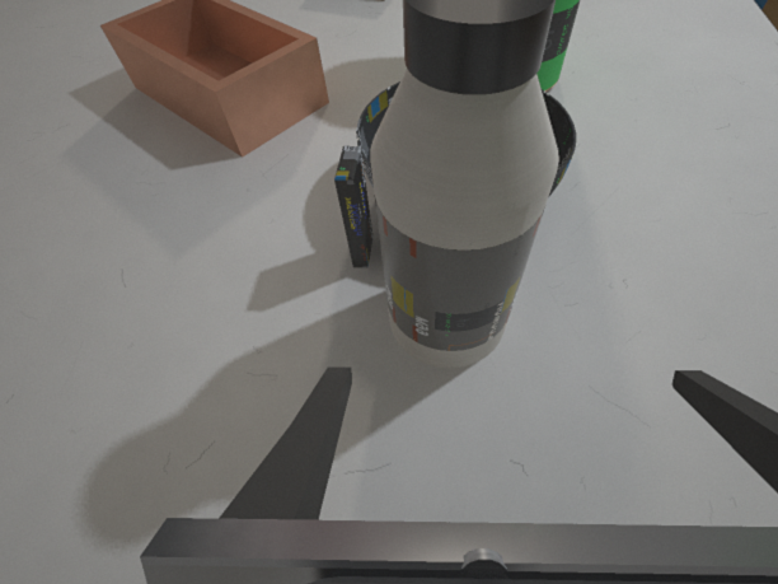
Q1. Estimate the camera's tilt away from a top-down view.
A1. approximately 35 degrees

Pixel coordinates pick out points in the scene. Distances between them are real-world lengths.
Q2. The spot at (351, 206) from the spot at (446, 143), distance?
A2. approximately 0.080 metres

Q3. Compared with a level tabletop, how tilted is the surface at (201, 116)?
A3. approximately 90 degrees

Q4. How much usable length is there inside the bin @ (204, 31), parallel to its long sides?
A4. approximately 0.105 metres

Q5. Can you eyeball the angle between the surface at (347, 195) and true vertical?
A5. approximately 0 degrees

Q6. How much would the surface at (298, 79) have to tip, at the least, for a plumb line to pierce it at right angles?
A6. approximately 90 degrees

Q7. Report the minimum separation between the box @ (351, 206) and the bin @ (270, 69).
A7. approximately 0.097 metres

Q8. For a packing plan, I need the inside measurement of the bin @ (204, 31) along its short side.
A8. approximately 0.056 metres

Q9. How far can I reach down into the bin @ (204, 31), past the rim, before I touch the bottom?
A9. approximately 0.032 metres

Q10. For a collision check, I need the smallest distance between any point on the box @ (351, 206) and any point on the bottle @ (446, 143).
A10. approximately 0.019 metres

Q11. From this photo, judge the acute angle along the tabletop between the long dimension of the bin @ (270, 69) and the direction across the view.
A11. approximately 42 degrees

